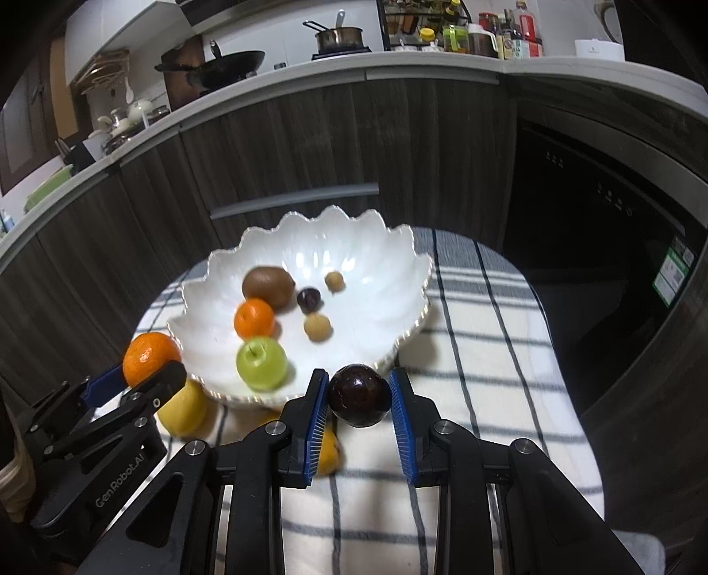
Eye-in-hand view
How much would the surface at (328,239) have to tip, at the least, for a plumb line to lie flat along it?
44 deg

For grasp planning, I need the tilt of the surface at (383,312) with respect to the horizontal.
25 deg

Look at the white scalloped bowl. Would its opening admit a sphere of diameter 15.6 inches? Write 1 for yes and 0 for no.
0

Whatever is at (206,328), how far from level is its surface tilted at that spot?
54 deg

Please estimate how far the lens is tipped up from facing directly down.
50 deg

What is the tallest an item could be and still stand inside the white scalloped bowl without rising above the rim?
2.4 inches

